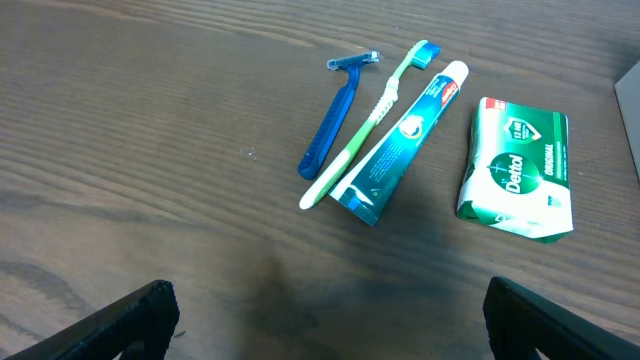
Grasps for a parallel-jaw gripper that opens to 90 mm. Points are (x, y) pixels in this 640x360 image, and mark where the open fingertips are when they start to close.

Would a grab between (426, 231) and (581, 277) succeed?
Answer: No

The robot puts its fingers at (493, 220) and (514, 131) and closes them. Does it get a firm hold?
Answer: No

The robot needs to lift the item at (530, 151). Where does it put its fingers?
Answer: [[436, 164], [574, 197]]

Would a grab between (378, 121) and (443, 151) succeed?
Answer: Yes

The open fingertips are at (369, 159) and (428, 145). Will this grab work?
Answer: No

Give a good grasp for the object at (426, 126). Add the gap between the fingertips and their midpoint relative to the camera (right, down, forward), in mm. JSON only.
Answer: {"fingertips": [[388, 118], [440, 149]], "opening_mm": 44, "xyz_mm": [65, -34, 231]}

